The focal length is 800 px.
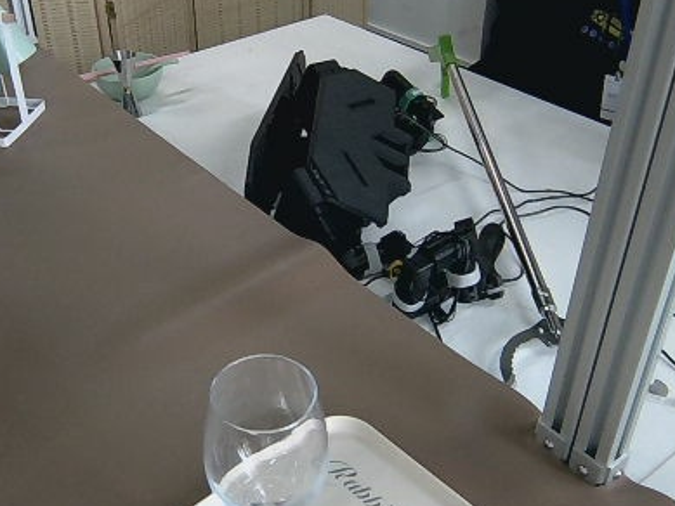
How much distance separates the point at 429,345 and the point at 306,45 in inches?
40.50

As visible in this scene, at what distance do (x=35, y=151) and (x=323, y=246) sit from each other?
473 millimetres

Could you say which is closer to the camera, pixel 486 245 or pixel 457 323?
pixel 457 323

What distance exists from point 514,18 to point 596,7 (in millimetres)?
181

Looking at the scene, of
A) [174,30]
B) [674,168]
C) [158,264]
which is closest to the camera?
[674,168]

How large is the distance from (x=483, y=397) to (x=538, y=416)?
0.160ft

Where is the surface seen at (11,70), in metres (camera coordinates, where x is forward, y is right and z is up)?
(1.105, -0.468, 0.263)

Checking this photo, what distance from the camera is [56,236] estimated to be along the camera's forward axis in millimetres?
929

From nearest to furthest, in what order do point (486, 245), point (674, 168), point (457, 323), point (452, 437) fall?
1. point (674, 168)
2. point (452, 437)
3. point (457, 323)
4. point (486, 245)

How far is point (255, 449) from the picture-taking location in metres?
0.450

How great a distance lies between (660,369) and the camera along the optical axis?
0.924 metres

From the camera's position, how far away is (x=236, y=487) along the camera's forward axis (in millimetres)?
468

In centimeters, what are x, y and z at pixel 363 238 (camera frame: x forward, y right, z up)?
(111.2, 3.5, 2.1)

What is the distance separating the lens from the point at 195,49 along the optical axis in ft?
7.673

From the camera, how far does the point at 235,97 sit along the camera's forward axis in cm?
146.0

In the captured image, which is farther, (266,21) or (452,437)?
(266,21)

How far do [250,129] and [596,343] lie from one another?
0.871m

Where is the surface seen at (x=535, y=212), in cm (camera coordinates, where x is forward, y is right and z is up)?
(117.9, 28.0, 5.9)

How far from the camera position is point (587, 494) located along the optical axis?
655 millimetres

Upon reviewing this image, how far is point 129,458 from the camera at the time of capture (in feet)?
2.198

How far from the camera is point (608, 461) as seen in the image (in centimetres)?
64.4

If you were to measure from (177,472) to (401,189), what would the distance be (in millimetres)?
524

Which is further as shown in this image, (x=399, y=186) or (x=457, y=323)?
(x=399, y=186)
